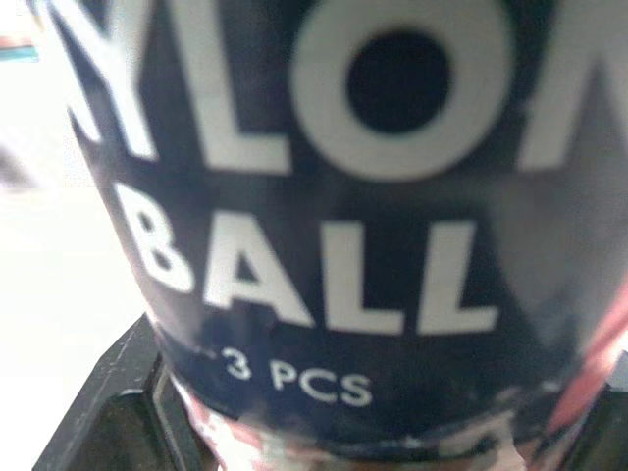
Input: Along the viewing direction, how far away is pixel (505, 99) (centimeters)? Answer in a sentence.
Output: From where the picture was taken, pixel (505, 99) is about 4.0 centimeters away.
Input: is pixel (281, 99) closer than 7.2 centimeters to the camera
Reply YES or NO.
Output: YES.
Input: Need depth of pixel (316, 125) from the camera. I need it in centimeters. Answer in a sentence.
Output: The camera is separated from pixel (316, 125) by 4.2 centimeters.
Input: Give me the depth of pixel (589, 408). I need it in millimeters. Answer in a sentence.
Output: The depth of pixel (589, 408) is 62 millimeters.
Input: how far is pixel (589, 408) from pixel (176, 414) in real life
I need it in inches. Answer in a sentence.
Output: Measured point to point, pixel (176, 414) and pixel (589, 408) are 2.7 inches apart.
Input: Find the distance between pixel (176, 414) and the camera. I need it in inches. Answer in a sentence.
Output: Measured from the camera, pixel (176, 414) is 2.5 inches away.
